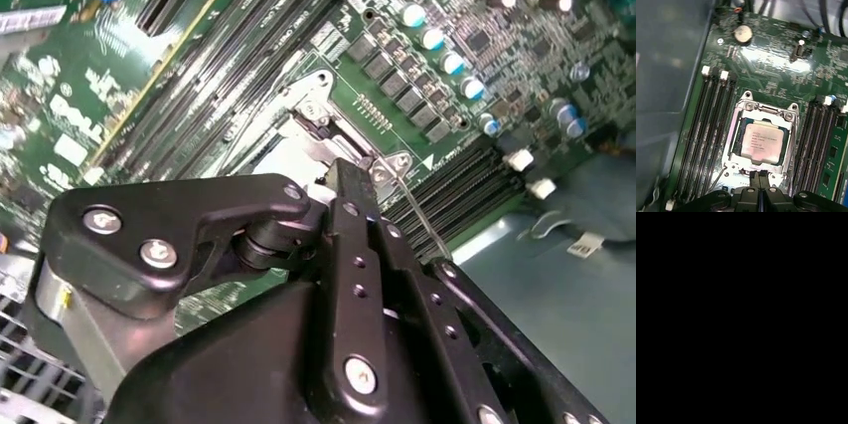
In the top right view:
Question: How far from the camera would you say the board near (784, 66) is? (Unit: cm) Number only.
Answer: 20.5

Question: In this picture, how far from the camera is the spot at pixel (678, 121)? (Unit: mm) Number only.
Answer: 193

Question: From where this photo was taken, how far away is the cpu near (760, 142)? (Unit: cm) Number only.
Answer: 19.4

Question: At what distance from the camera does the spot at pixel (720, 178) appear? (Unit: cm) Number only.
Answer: 20.0

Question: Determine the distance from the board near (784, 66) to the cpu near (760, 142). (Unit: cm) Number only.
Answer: 9.2

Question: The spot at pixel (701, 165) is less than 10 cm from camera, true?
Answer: No

